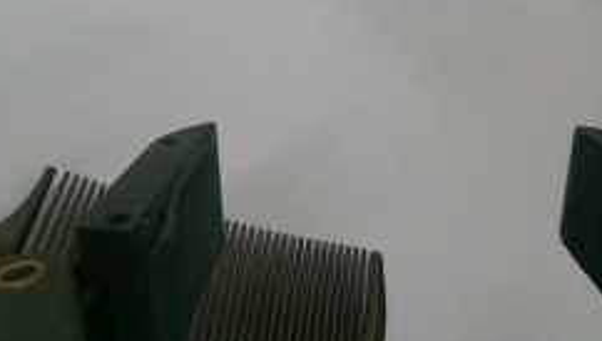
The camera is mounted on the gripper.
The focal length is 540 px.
Give me the depth of the dark comb seen at <292, 309>. Answer in inches.
=> 6.4 inches
Give me the depth of pixel <38, 282>. Answer in inches.
=> 2.7 inches
Give me the depth of pixel <468, 232>. Answer in inches.
=> 7.7 inches
Give me the depth of pixel <185, 262>. Answer in inches.
=> 3.3 inches
